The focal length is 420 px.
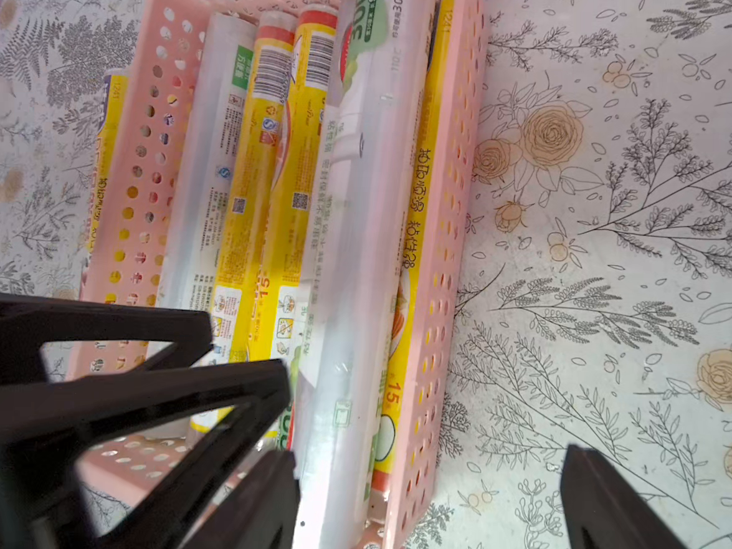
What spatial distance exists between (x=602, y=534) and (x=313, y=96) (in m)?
0.290

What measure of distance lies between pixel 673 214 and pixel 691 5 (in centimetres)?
12.2

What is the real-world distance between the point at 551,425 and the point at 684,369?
0.079m

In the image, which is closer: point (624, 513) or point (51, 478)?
point (624, 513)

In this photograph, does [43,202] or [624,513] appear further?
[43,202]

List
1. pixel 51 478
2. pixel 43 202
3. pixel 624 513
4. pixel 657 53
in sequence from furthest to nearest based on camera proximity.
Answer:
1. pixel 43 202
2. pixel 657 53
3. pixel 51 478
4. pixel 624 513

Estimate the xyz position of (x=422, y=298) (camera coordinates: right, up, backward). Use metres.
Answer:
(0.029, -0.010, -0.207)

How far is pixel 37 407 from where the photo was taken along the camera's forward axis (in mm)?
113

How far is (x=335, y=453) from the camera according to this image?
8.99 inches

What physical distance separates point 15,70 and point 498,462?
717mm

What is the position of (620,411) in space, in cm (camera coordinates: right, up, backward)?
(14.5, -7.2, -22.5)

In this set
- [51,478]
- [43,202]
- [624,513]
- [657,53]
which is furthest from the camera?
[43,202]

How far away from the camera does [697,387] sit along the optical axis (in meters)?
0.208

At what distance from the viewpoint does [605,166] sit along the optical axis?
0.778 ft

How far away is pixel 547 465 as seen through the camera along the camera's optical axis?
0.793 ft

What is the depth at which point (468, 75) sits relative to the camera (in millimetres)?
227

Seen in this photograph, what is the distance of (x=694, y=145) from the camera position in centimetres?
21.4

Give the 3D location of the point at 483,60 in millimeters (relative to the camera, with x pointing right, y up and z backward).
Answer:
(79, 134, -264)

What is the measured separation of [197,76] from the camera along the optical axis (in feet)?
1.163

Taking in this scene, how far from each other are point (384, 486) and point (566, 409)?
0.373ft

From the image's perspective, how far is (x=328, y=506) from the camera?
0.744 ft

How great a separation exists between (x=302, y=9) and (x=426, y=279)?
232mm

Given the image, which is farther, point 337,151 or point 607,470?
point 337,151
